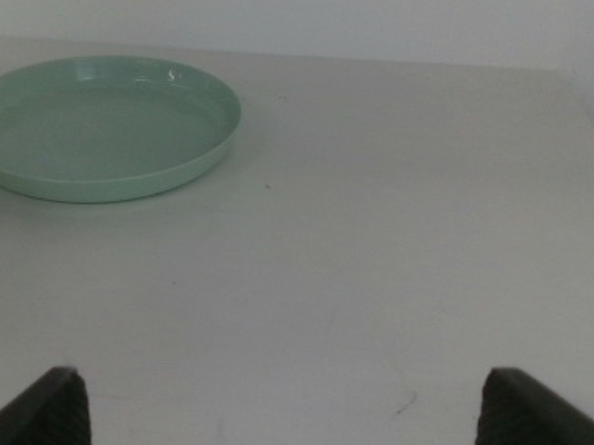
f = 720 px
which one is more distant the point at (331,369) or the point at (271,62)
[A] the point at (271,62)
[B] the point at (331,369)
A
More than 28 cm between the camera and the green bowl at (95,127)?
[A] Yes
[B] No
A
How far back is the point at (246,89) relative to the point at (399,203), as seen by the camera?
[A] 20.1 cm
[B] 12.1 cm
B
So is the point at (342,59) further from the camera than 30 cm, would you say?
[A] Yes
[B] No
A
Q: distance between the green bowl at (95,127) and the point at (331,369)?
[A] 25.7 cm
[B] 18.1 cm
A
What's the depth to the point at (116,144)?
[A] 46.1 cm
[B] 20.8 cm
[C] 68.7 cm
[D] 30.9 cm
A
distance camera the point at (526,436)
[A] 10.1 cm
[B] 44.4 cm
[C] 21.2 cm
A
